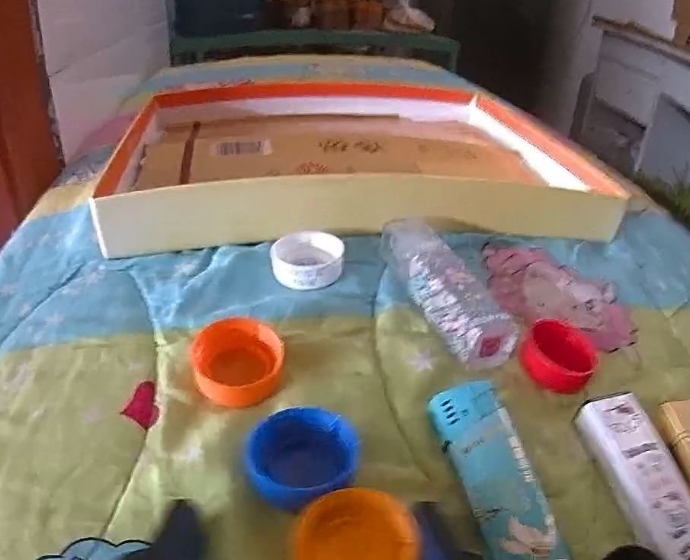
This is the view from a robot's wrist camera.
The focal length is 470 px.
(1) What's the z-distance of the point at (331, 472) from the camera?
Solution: approx. 126 millimetres
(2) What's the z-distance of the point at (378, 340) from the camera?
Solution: approx. 175 millimetres
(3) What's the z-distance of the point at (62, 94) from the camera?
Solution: approx. 339 millimetres
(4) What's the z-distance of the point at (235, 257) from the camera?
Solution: approx. 209 millimetres
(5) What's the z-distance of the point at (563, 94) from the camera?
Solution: approx. 2256 millimetres
